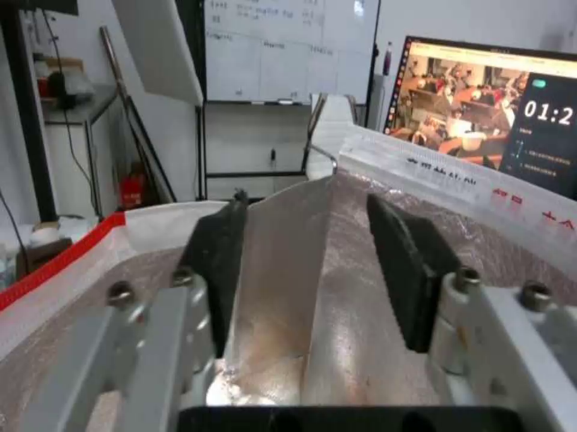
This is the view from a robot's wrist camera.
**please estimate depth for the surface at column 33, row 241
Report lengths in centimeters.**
~93 centimeters

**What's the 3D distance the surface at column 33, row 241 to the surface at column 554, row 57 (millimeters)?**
~1716 millimeters

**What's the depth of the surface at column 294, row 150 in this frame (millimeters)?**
~3154 millimeters

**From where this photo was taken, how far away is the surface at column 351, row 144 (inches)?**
~11 inches

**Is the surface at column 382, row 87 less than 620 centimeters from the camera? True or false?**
True

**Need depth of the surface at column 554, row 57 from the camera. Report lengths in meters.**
~0.92 meters

